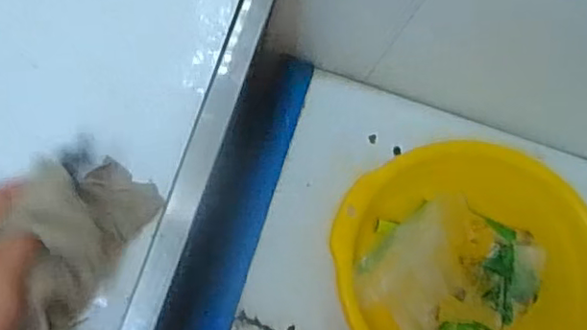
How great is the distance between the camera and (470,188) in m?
0.740

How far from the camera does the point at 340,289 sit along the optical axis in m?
0.646

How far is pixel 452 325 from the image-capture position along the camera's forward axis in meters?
0.691

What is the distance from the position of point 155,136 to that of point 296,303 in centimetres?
30.9

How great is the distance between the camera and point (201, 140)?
1.660 feet

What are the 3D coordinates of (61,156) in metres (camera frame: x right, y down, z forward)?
(-0.170, -0.006, 0.427)

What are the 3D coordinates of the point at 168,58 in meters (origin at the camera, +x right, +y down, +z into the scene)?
(-0.111, -0.096, 0.532)

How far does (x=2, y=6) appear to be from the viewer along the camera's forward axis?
0.519 m

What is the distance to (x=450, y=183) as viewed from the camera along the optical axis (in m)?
0.740

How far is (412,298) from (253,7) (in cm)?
37.6

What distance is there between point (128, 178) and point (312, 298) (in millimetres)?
320

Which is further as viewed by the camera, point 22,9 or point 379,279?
point 379,279

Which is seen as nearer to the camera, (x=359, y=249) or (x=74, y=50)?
(x=74, y=50)

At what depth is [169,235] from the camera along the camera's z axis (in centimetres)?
48.1

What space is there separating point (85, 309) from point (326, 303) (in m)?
0.340

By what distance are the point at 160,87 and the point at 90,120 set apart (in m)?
0.068

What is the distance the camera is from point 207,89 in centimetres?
52.4

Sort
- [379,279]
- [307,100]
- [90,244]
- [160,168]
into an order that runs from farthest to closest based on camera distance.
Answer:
[307,100] > [379,279] > [160,168] > [90,244]

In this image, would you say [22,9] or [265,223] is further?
[265,223]

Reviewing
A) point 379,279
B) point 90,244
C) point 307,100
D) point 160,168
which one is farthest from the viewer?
point 307,100

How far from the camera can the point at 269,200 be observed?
2.471 feet

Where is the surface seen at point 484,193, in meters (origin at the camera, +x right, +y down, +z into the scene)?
(0.218, 0.033, 0.742)

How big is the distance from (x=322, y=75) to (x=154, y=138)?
1.165 ft
